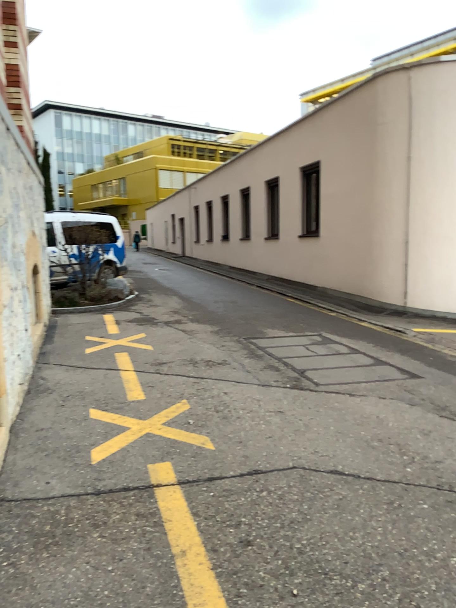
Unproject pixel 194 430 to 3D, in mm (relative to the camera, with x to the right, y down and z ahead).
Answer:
(-235, 967, 3656)

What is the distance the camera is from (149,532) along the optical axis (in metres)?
2.42

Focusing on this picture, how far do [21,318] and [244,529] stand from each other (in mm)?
2607

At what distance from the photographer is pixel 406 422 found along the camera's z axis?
12.7 ft

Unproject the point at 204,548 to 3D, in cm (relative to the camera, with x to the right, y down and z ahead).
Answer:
(-10, 115, 230)

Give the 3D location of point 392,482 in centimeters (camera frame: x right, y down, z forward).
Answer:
(97, 108, 293)

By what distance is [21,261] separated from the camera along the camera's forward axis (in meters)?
4.24

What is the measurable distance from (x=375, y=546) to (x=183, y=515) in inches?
37.1

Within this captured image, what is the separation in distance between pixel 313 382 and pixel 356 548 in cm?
260

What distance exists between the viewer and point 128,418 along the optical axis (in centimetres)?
382

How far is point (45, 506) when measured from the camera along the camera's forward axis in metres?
2.61

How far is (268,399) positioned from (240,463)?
1249mm

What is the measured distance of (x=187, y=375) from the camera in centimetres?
495

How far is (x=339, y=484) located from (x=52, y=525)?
1.57m

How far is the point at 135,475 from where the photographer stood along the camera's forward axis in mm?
2955

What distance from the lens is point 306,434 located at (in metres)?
3.62

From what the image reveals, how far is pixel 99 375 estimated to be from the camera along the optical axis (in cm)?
488
